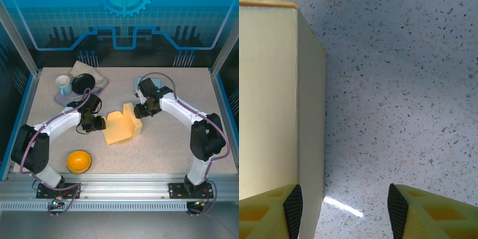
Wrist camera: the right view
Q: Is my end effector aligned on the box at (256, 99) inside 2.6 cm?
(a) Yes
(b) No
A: b
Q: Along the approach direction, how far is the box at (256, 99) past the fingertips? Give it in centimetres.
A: 1.7 cm
